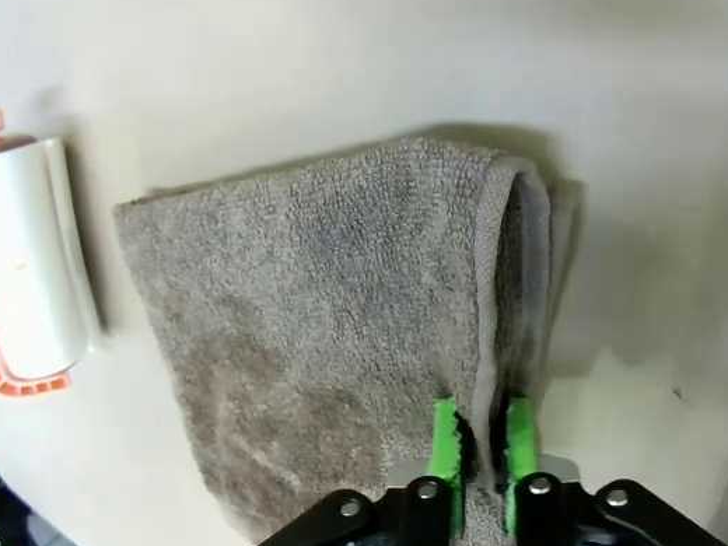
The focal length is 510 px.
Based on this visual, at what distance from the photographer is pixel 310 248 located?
0.493ft

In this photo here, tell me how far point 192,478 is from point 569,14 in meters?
0.272

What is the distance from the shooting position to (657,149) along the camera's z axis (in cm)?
10.9

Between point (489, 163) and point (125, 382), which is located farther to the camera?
point (125, 382)

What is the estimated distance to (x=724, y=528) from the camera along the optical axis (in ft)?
0.426

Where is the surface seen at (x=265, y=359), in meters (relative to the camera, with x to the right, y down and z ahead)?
(-0.035, 0.030, 0.177)

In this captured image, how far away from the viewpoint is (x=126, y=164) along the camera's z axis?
192 mm

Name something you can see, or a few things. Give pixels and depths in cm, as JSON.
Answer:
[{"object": "roller", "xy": [17, 272], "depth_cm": 18.5}, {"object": "towel", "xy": [319, 298], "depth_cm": 15.5}]

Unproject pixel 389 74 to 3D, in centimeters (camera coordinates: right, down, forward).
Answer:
(0.7, -5.5, 13.4)

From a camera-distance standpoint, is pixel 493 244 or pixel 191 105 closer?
pixel 493 244

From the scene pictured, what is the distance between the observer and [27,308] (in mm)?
189

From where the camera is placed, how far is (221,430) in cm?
20.6

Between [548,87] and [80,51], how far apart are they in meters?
0.189

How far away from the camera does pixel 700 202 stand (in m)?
0.108

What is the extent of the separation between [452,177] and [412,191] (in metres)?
0.012

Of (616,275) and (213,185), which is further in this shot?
(213,185)

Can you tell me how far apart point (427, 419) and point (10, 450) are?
53.1 centimetres

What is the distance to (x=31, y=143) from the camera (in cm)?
18.2
